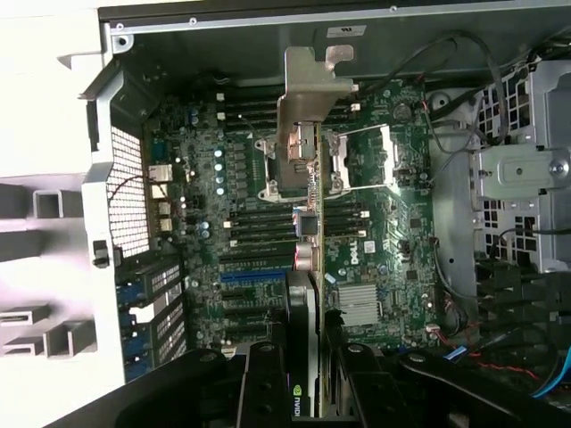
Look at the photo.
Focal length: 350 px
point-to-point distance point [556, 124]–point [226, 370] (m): 0.368
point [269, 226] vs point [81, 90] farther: point [269, 226]
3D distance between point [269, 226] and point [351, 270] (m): 0.104
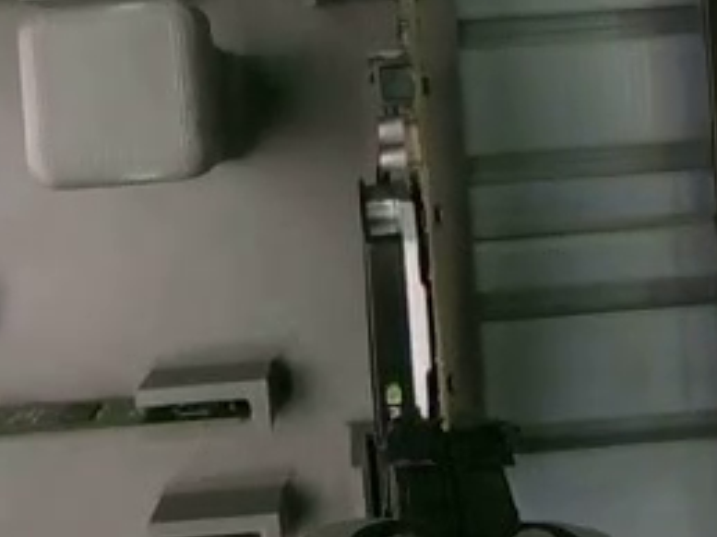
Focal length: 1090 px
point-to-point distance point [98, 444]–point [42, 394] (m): 0.021
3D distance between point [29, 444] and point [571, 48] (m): 0.193
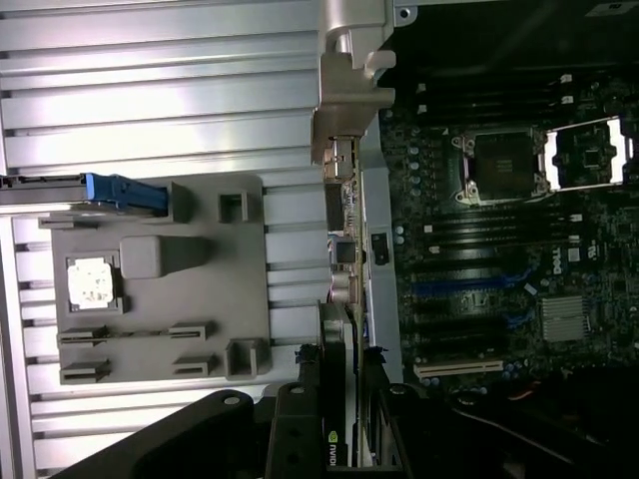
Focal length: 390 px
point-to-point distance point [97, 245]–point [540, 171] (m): 0.455
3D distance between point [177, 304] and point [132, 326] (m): 0.052
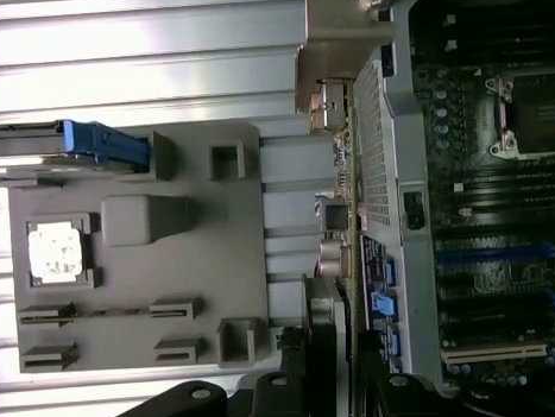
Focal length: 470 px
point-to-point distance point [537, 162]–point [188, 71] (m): 0.309
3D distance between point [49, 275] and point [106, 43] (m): 0.205
